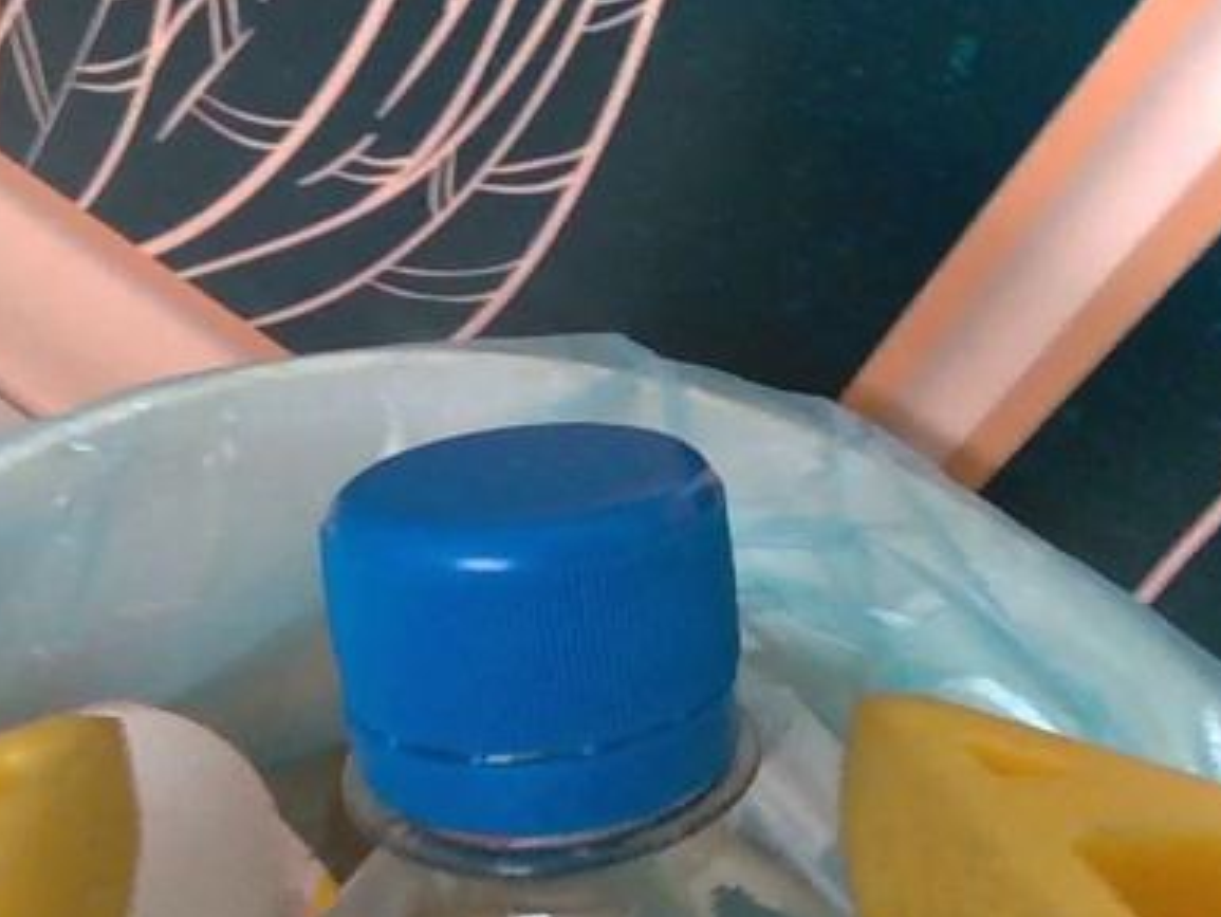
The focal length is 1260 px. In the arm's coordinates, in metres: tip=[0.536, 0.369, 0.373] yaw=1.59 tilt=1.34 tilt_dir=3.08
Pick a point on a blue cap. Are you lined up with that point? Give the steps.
Blue cap: at (531, 582)
Where the gripper would land if it went straight down: (483, 774)
Offset right in the picture: about -0.003 m
Offset up in the picture: about 0.005 m
Picture right, in the arm's axes = (cos(yaw), sin(yaw)) = (cos(1.59), sin(1.59)) = (-0.019, 1.000)
Picture up, in the arm's axes = (-sin(yaw), cos(yaw)) = (-1.000, -0.019)
Move = offset right * picture right + offset up * picture up = -0.003 * (-0.019, 1.000) + 0.005 * (-1.000, -0.019) = (-0.005, -0.003) m
Goal = tip + move = (0.536, 0.369) + (-0.005, -0.003) = (0.531, 0.366) m
Distance to move = sqrt((-0.005)^2 + (-0.003)^2) = 0.006 m
Lined up (within 0.02 m)? 0.006 < 0.02, so yes
